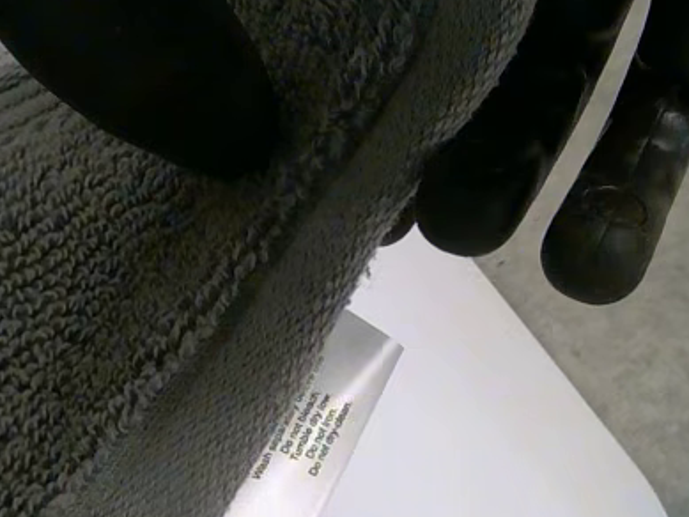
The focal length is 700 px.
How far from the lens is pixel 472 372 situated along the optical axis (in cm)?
41.2

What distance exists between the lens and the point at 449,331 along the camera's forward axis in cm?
42.8

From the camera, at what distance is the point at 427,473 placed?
29.8 cm

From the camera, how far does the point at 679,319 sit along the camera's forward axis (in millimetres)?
526

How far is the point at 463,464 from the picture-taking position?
0.330 metres

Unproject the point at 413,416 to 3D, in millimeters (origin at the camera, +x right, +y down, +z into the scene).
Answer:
(33, 75, 323)

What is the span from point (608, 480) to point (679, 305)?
147mm

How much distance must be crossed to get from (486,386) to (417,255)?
10.5 cm

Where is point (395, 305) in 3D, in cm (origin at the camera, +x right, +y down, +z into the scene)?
(2.9, 2.7, 39.3)

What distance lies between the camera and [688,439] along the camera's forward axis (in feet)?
1.789

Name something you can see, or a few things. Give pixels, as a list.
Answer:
- small white label (314, 439)

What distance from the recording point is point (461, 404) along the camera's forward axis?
0.373m

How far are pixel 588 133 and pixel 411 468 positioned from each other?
327 mm

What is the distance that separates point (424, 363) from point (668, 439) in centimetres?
30.1

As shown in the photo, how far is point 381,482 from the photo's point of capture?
0.879 feet
